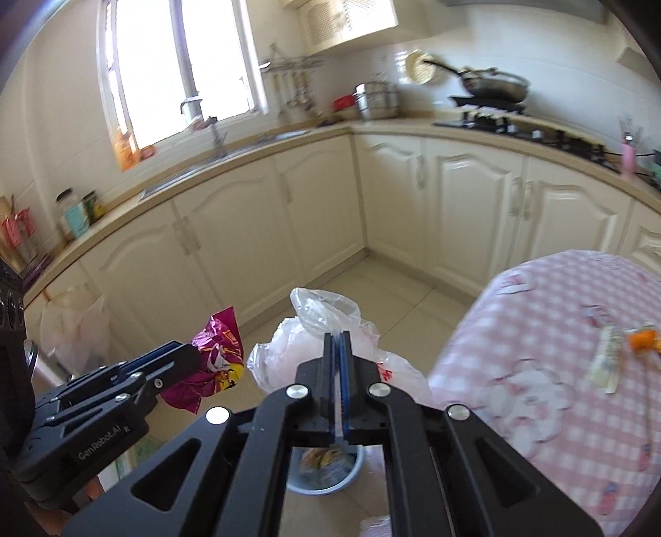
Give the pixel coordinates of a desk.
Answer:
(558, 298)

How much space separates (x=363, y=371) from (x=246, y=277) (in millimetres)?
1036

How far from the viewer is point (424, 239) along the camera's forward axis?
1105 millimetres

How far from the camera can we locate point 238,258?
993 millimetres

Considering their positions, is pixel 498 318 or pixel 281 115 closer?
pixel 498 318

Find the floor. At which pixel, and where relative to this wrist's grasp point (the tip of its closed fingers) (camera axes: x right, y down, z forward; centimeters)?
[393,298], offset (29.3, 6.8, 109.7)

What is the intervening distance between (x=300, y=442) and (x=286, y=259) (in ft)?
3.66

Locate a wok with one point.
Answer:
(496, 85)

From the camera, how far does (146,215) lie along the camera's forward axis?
0.67 meters

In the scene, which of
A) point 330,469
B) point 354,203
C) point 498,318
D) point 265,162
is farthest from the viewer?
point 354,203

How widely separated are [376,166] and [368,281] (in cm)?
59.4

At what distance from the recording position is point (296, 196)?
1047 millimetres

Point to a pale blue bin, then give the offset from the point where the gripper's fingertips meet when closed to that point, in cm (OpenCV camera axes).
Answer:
[351,475], offset (4.0, 40.4, 30.8)

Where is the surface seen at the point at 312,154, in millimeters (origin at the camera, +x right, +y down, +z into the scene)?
(-88, -525, 1002)

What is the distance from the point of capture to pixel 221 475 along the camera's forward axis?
4.8cm

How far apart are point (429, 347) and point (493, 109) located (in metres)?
1.01

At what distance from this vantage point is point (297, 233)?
1.14 m

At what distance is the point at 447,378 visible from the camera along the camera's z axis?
0.591 feet

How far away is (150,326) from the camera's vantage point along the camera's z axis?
0.82 metres

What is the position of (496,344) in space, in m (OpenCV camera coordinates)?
(0.143, 0.059, 0.184)

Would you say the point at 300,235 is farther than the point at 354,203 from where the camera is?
No
